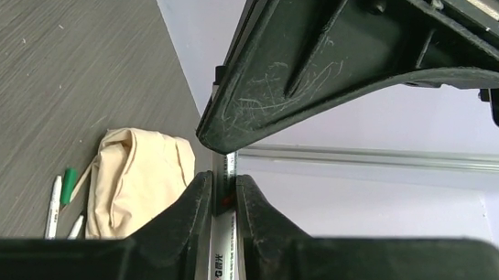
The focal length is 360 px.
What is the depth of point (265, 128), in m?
0.135
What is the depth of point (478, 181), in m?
0.779
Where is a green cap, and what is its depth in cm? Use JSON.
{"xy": [70, 179], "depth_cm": 42.5}
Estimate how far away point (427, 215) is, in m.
0.750
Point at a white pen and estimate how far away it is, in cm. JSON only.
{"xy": [55, 198], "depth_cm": 40.7}
